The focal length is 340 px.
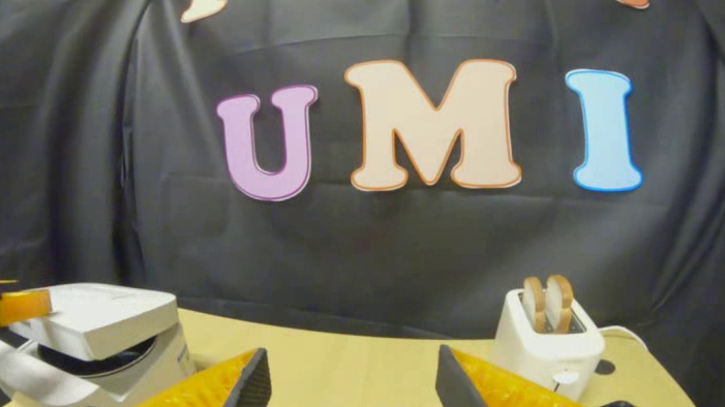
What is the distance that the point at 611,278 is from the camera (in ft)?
1.913

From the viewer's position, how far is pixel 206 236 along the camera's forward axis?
2.625 ft

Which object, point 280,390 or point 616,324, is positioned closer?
point 280,390

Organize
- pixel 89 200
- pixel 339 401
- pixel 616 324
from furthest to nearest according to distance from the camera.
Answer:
pixel 89 200, pixel 616 324, pixel 339 401

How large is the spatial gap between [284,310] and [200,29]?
927mm

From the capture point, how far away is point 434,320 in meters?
0.730

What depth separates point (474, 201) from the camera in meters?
0.681

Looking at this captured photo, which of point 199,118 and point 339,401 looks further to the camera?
point 199,118

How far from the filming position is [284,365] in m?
0.544

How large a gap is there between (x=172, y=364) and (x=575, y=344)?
0.534 metres

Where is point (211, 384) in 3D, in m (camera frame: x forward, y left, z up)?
(0.099, 0.057, -0.077)

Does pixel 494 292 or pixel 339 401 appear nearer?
pixel 339 401

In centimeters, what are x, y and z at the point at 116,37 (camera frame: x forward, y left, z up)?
(61.3, 66.9, 53.6)

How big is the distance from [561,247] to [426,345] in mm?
376

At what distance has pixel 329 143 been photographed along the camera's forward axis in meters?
0.741

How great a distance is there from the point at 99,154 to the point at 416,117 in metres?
0.809

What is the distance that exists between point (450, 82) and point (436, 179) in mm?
248

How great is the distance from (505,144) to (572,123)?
17.6cm

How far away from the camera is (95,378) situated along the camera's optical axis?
208 mm

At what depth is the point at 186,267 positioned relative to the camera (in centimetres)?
79.7

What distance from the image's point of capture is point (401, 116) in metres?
0.695

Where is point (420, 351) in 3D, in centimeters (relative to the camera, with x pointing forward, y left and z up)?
(59.0, -11.7, -33.0)

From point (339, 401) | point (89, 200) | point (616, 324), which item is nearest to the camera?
point (339, 401)
